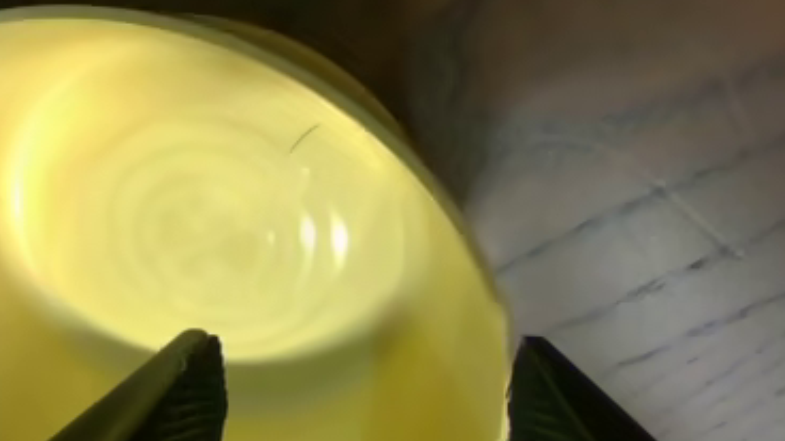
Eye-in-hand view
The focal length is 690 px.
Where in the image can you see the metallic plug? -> I'd need a view that shows the metallic plug, and this one doesn't.
